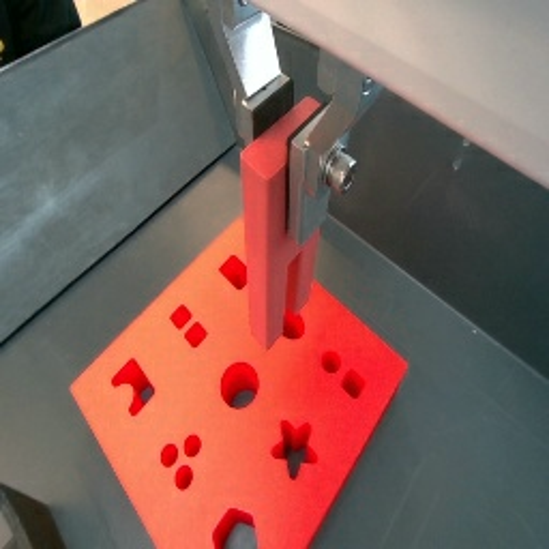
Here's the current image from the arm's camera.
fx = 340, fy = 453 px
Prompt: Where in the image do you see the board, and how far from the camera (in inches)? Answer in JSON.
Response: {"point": [236, 466], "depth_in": 10.8}

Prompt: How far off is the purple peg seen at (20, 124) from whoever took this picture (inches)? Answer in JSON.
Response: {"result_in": null}

